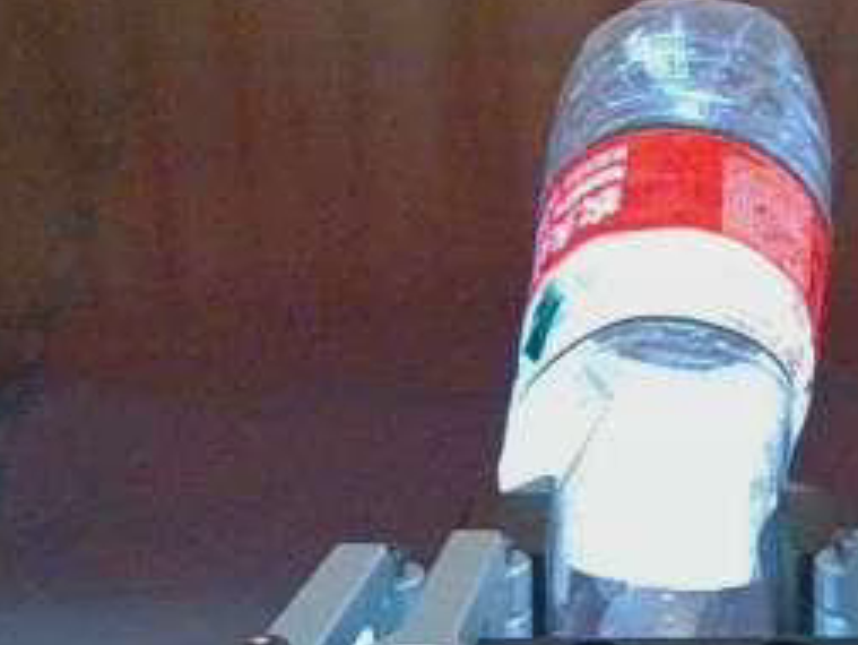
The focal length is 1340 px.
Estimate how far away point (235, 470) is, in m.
0.279
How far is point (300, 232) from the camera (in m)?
0.348
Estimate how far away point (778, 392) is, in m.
0.226
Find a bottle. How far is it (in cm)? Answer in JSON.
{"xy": [679, 239], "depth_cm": 24.1}
